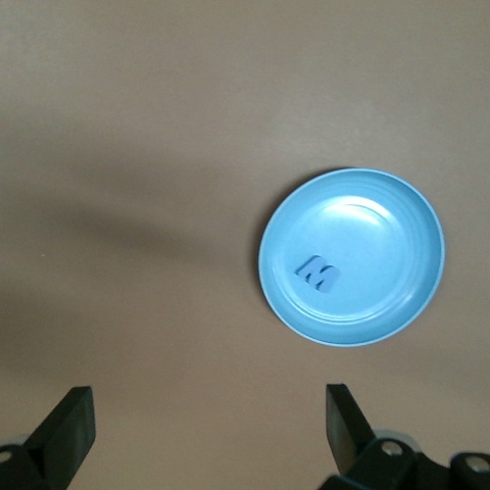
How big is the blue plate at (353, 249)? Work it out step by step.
Physical size ≈ 19.5 cm
Opposite edges: (259, 257), (443, 257)
Size in the image = 443 − 259 = 184 px
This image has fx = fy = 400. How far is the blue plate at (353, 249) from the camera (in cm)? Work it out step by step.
Depth = focal length × physical size ÷ size in the image = 400 × 19.5 ÷ 184 = 42.4 cm
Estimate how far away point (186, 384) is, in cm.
47.8
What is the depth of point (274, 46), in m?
0.39
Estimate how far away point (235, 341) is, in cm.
46.5
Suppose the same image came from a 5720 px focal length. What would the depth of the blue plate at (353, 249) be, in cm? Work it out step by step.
Depth = focal length × physical size ÷ size in the image = 5720 × 19.5 ÷ 184 = 606.2 cm
